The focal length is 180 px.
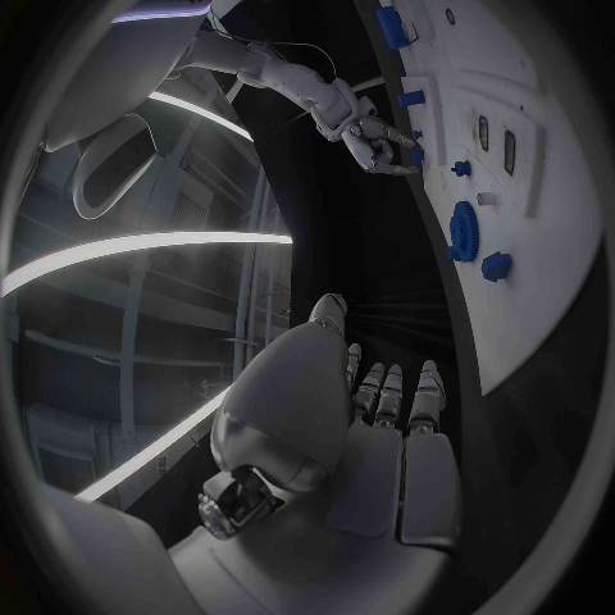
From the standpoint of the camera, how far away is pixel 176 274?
167.4 cm

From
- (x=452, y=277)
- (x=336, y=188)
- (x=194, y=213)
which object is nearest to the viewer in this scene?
(x=452, y=277)

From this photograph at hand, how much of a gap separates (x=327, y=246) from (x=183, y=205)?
1813mm

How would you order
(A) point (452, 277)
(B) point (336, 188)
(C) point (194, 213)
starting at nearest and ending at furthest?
(A) point (452, 277)
(B) point (336, 188)
(C) point (194, 213)

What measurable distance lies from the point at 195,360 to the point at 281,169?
1.967m

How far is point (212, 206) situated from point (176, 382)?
1.910 m

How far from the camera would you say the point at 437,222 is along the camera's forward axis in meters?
0.243

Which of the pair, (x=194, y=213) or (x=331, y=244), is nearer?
(x=331, y=244)

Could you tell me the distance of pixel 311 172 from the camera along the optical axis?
117.9cm

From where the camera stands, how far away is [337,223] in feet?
4.036

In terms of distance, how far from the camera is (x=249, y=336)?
214.2 centimetres

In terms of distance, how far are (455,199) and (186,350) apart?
241.0 centimetres

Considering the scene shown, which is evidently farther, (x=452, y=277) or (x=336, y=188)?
(x=336, y=188)

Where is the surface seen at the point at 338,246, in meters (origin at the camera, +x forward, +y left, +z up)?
(1.233, -0.204, 0.360)

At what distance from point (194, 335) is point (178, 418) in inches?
35.73

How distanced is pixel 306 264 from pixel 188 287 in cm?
150.3

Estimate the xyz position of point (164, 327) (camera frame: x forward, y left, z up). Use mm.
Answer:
(1573, 1647, -169)

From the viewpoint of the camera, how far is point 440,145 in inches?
5.12

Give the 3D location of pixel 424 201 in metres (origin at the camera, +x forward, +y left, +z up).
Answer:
(0.295, -0.238, 0.179)

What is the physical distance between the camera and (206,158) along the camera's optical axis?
184.4 cm

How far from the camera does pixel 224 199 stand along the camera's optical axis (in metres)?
2.253

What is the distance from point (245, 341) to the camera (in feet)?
6.780
